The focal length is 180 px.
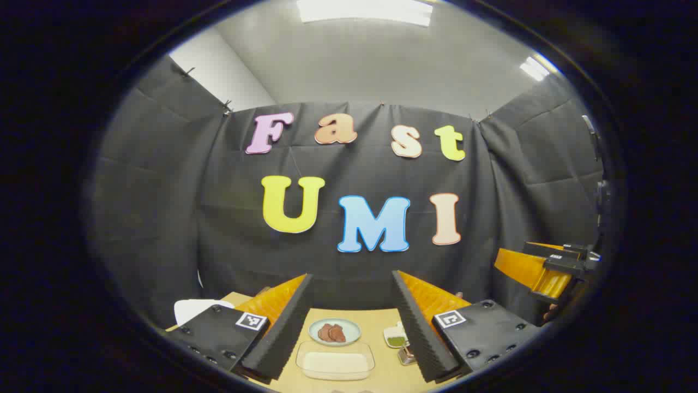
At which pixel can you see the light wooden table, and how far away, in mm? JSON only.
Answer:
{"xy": [381, 316], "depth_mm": 678}

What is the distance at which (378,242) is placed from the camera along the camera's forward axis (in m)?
0.870

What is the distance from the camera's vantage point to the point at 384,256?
2.800 ft

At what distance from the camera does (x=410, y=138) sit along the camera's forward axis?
0.971 metres

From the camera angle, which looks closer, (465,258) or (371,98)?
(465,258)

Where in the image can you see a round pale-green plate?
(335, 331)

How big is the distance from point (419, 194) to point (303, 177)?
2.123 feet

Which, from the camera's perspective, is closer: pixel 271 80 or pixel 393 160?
pixel 393 160

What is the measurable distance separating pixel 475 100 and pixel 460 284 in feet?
9.596

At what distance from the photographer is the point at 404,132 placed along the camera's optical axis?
97.9 cm

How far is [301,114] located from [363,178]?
2.187 ft

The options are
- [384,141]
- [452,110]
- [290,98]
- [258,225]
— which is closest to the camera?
[258,225]

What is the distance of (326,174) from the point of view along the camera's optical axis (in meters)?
0.939

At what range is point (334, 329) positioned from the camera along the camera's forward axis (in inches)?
21.48

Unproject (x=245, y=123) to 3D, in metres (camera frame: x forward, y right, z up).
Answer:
(1.005, -0.764, 0.633)

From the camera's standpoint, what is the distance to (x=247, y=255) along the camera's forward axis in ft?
2.735

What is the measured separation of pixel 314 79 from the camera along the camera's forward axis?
79.73 inches

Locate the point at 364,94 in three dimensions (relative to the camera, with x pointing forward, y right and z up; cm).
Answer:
(229.5, 24.4, 189.8)

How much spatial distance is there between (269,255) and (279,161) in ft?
2.028
